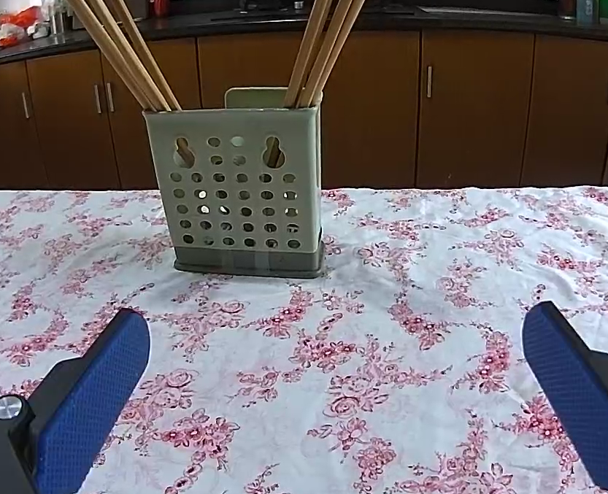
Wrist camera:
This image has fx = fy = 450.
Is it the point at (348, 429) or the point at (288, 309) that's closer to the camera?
The point at (348, 429).
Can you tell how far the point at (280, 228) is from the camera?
Approximately 35.7 cm.
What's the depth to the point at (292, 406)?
Approximately 26.2 cm.
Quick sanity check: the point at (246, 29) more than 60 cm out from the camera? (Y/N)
Y.
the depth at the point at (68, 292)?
Approximately 36.0 cm.
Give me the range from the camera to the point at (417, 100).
Approximately 143.6 cm.
